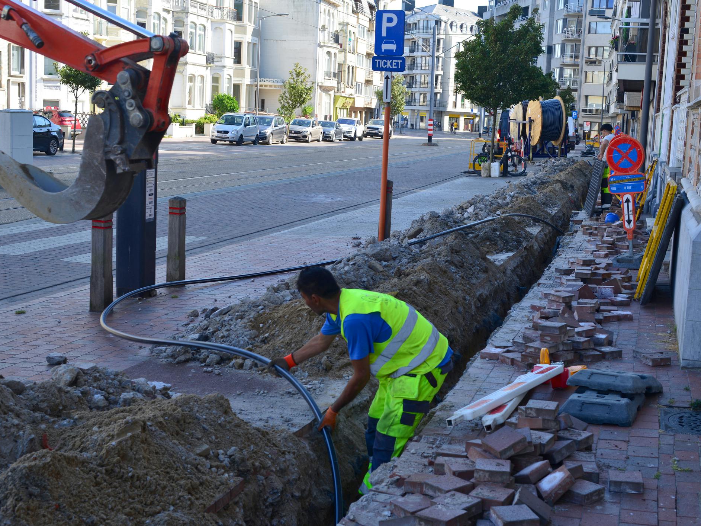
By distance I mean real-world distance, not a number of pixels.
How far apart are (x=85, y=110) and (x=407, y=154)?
22.2 m

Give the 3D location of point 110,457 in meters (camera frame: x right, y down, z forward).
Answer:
(-1.13, 0.92, 3.86)

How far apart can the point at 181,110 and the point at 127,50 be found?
191ft

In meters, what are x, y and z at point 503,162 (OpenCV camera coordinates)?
(5.69, -3.73, 30.34)

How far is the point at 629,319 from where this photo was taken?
8.17 m

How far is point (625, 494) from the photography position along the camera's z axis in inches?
169

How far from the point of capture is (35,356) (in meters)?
6.67

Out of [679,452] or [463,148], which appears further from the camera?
[463,148]

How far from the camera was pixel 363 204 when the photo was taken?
62.6ft

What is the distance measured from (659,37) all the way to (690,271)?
21920 millimetres

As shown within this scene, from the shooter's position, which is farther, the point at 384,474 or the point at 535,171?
the point at 535,171

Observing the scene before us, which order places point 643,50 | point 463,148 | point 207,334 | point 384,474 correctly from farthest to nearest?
point 463,148 > point 643,50 > point 207,334 > point 384,474

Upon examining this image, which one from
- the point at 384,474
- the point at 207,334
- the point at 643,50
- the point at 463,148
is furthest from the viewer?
the point at 463,148

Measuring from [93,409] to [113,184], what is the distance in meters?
1.46

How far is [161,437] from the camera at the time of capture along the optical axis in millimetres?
4155

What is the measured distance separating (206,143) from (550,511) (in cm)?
4217

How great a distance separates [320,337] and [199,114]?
60.0 meters

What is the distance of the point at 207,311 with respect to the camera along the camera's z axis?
25.7 feet

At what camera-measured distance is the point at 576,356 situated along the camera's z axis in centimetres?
687

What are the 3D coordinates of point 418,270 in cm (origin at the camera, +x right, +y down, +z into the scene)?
(71, 8, 857)

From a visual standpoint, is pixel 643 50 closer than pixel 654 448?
No

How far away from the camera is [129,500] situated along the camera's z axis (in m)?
3.78

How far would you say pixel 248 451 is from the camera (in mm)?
4566
